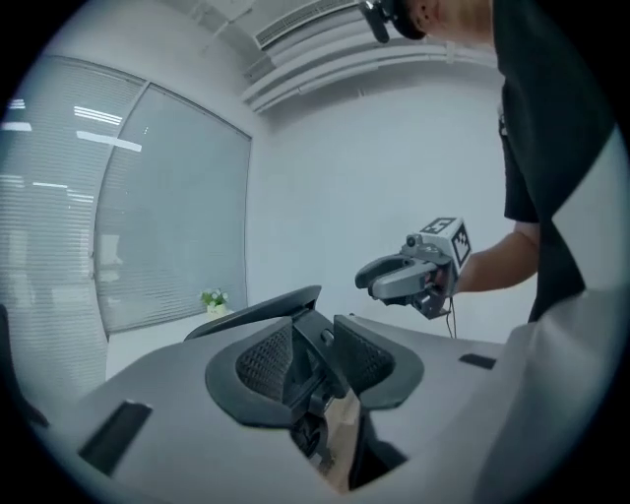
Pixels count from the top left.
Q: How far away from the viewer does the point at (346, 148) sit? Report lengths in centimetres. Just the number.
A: 111.8
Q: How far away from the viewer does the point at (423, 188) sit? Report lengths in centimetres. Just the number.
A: 87.0
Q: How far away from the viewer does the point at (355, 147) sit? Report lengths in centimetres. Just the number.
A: 108.3
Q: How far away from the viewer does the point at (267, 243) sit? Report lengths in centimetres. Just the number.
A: 142.2
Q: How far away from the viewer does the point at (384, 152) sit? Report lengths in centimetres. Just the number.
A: 98.3
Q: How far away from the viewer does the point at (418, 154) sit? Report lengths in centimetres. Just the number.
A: 86.8
